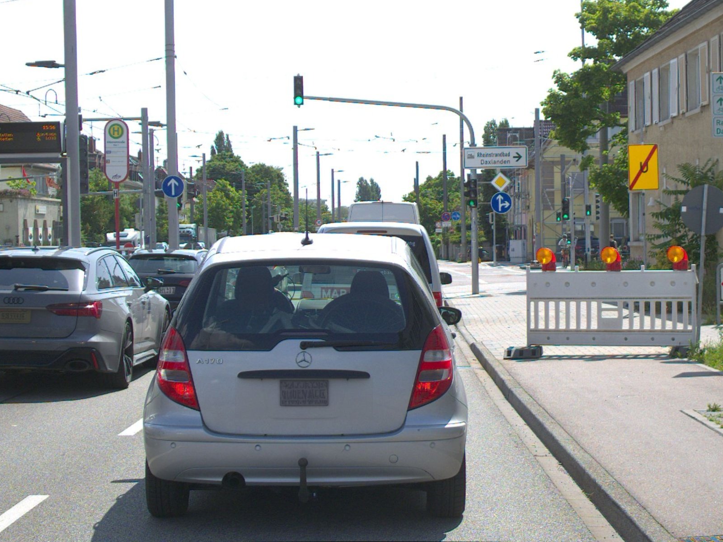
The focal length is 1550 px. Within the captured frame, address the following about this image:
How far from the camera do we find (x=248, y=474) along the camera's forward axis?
307 inches

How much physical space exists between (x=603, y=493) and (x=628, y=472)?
0.54m

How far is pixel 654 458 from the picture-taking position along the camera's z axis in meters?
10.3

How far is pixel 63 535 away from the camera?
8.16 m

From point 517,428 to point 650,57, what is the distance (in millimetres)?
28220

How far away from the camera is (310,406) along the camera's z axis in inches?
314

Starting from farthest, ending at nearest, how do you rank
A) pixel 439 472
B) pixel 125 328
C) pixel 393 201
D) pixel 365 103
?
pixel 365 103, pixel 393 201, pixel 125 328, pixel 439 472

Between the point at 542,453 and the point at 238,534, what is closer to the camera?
the point at 238,534

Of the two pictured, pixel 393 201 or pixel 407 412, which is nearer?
pixel 407 412

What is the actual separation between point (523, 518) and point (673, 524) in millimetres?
1016

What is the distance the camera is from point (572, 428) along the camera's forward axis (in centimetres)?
1199

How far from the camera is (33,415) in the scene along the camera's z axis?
13.8 meters

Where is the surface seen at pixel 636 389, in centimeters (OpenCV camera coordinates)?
(262, 113, 1476)

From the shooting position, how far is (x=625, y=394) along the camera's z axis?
14.2m

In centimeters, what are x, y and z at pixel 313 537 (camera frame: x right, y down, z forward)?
(-25, 137, 805)

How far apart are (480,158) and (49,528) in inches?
1399

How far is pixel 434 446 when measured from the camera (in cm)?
784

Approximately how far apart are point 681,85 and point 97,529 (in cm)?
3120

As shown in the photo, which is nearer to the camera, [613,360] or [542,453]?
[542,453]

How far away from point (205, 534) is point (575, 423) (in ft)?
16.3

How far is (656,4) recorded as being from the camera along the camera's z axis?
46.3 metres

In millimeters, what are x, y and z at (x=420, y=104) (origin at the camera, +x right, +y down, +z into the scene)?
(1663, -4634, 43306)

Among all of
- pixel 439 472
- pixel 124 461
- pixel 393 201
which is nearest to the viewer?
pixel 439 472
